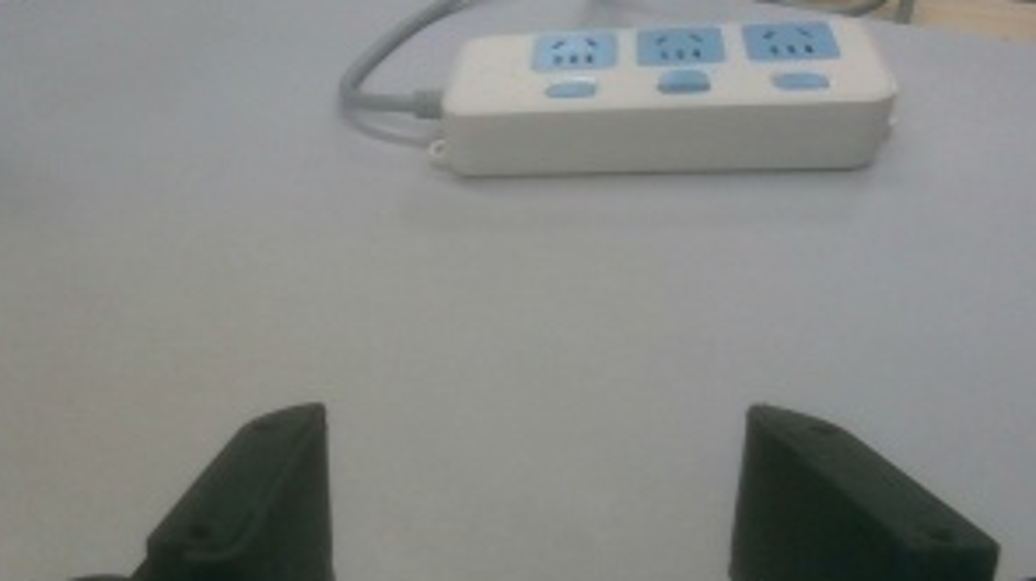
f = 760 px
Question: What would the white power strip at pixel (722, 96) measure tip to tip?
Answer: 16.3 centimeters.

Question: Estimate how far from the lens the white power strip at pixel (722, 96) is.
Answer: 27.6 centimeters.

